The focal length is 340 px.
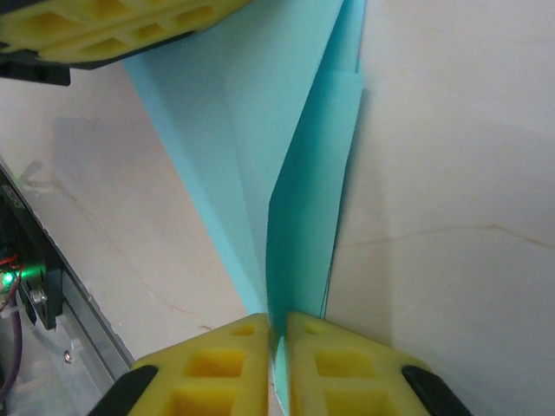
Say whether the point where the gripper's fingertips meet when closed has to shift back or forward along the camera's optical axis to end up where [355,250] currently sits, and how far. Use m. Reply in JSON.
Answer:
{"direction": "back", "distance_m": 0.017}

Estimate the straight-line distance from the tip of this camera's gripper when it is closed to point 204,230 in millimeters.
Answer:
42

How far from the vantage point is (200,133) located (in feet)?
0.35

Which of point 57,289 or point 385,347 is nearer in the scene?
point 385,347

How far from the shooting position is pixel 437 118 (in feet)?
0.20

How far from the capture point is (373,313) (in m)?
0.08

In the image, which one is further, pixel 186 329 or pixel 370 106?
pixel 186 329

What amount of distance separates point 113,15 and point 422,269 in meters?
0.08

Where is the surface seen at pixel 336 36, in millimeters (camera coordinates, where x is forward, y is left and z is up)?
(70, -12, 35)

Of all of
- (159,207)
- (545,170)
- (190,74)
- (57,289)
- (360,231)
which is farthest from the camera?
(57,289)

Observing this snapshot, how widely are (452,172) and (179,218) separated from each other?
9.2cm

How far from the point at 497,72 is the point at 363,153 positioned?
0.087ft

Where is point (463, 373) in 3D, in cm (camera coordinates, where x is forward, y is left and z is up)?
(6.6, -3.6, -3.2)

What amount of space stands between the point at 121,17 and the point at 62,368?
317 mm

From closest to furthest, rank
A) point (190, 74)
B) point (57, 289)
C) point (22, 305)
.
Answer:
point (190, 74)
point (57, 289)
point (22, 305)

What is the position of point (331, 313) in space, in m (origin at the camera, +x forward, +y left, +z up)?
(0.084, -0.014, -0.026)

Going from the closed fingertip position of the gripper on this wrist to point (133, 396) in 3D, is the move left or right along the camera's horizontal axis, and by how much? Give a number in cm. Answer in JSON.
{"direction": "left", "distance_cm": 2.5}

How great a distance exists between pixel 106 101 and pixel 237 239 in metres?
0.09

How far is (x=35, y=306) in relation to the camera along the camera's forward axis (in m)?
0.28

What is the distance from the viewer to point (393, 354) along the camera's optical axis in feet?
0.23

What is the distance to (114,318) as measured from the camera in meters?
0.19

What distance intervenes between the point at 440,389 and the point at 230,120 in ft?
0.26

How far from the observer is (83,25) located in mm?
63

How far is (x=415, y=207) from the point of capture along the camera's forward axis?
0.07m

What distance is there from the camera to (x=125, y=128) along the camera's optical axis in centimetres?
14.0

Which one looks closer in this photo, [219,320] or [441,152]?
[441,152]

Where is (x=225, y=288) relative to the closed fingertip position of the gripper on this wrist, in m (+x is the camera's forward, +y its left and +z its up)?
(0.019, 0.018, 0.007)
